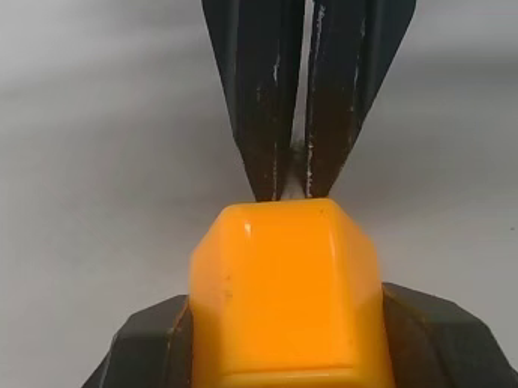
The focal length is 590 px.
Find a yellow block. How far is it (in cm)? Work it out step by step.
Location: (287, 319)
Edges: (195, 331), (382, 314)
Size in the image = √((382 - 195)² + (331 - 314)²) = 188 px
Actual size ≈ 2.8 cm
Depth = focal length · actual size / size in the image = 590 · 2.8 / 188 = 8.8 cm
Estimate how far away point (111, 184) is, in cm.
12.8
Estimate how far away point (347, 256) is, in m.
0.088
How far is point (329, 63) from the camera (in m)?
0.098
